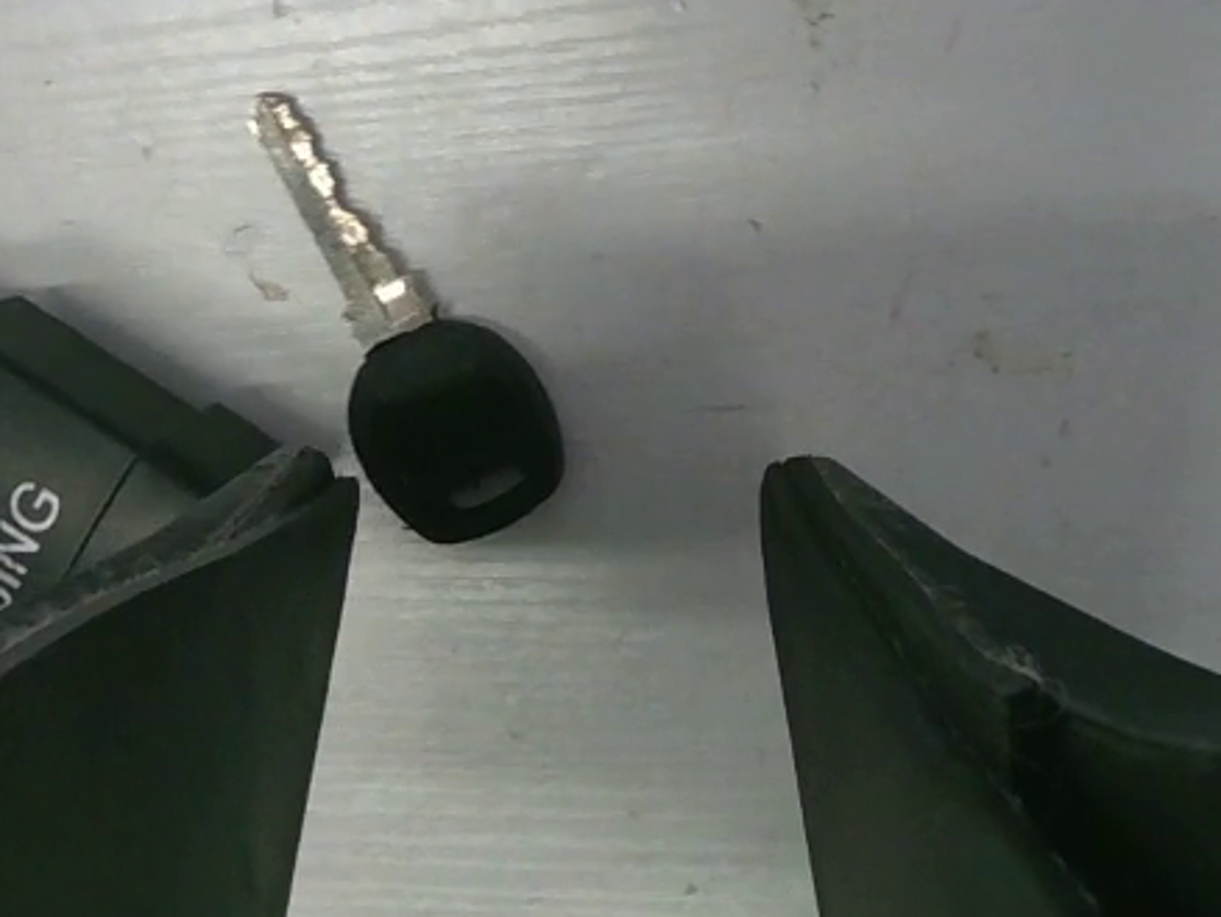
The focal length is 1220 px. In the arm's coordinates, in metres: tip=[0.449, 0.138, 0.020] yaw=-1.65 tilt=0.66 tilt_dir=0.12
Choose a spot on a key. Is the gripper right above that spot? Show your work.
Key: pixel (447, 408)
Spot straight below the gripper: (557, 452)
Offset right in the image ≈ -0.015 m
Offset up in the image ≈ 0.006 m
Image right, in the arm's axes = (cos(yaw), sin(yaw)) = (cos(-1.65), sin(-1.65)) = (-0.079, -0.997)
Image up, in the arm's axes = (-sin(yaw), cos(yaw)) = (0.997, -0.079)
Move = offset right × image right + offset up × image up = -0.015 × (-0.079, -0.997) + 0.006 × (0.997, -0.079) = (0.007, 0.014) m
Target = tip + move = (0.449, 0.138) + (0.007, 0.014) = (0.456, 0.152) m
Length of the move = √(0.007² + 0.014²) = 0.016 m
Lined up (within 0.02 m)? 0.016 < 0.02, so yes
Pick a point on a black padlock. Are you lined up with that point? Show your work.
Black padlock: pixel (37, 461)
Spot straight below the gripper: (557, 452)
Offset right in the image ≈ -0.060 m
Offset up in the image ≈ 0.002 m
Image right, in the arm's axes = (cos(yaw), sin(yaw)) = (cos(-1.65), sin(-1.65)) = (-0.079, -0.997)
Image up, in the arm's axes = (-sin(yaw), cos(yaw)) = (0.997, -0.079)
Move = offset right × image right + offset up × image up = -0.060 × (-0.079, -0.997) + 0.002 × (0.997, -0.079) = (0.007, 0.060) m
Target = tip + move = (0.449, 0.138) + (0.007, 0.060) = (0.456, 0.198) m
Length of the move = √(0.007² + 0.060²) = 0.060 m
Lined up (within 0.02 m)? 0.060 ≥ 0.02, so no
